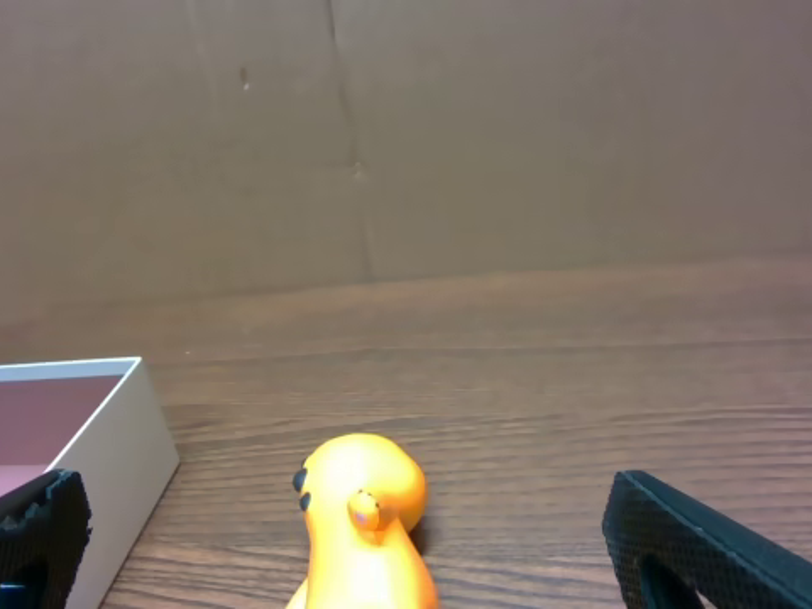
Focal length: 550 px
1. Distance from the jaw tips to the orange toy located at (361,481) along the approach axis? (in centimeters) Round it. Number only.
14
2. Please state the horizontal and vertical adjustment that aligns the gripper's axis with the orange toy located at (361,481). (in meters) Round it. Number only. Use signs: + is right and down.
[0.01, 0.13]
